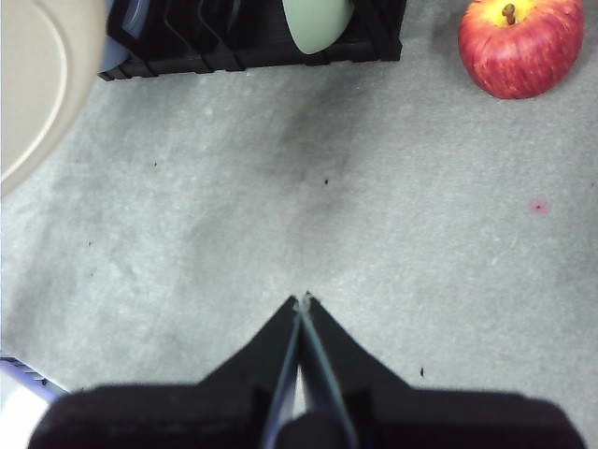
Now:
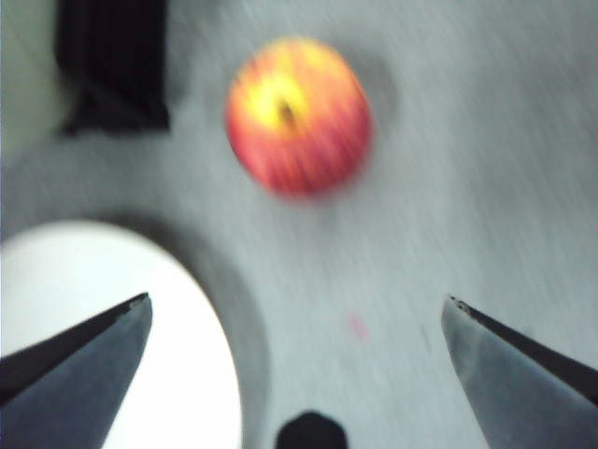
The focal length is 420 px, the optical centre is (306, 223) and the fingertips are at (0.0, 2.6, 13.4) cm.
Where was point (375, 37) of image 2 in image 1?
out of view
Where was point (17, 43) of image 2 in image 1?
out of view
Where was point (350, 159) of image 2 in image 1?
[564, 57]
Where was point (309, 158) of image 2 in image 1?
[529, 50]
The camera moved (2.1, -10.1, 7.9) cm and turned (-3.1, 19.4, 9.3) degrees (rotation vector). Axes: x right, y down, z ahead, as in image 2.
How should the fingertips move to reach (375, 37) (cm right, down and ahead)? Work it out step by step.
In image 1: out of view, so can't triangulate
Depth by eye ≈ 25.8 cm
Right of the camera = (x - centre x) * depth / focal length = (375 - 306) * 25.8 / 420 = 4.2 cm
Down from the camera = (y - centre y) * depth / focal length = (37 - 223) * 25.8 / 420 = -11.4 cm
From the fingertips = (right, down, depth) - fingertips = (4.2, -11.4, 25.8) - (0.0, 2.6, 13.4) = (4.2, -14.0, 12.4) cm
Would closing now pinch that exact spot? no
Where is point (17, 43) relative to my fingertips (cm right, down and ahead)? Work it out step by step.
In image 1: out of view, so can't triangulate
Depth by eye ≈ 16.6 cm
Right of the camera = (x - centre x) * depth / focal length = (17 - 306) * 16.6 / 420 = -11.4 cm
Down from the camera = (y - centre y) * depth / focal length = (43 - 223) * 16.6 / 420 = -7.1 cm
From the fingertips = (right, down, depth) - fingertips = (-11.4, -7.1, 16.6) - (0.0, 2.6, 13.4) = (-11.4, -9.7, 3.2) cm
Would closing now pinch that exact spot? no
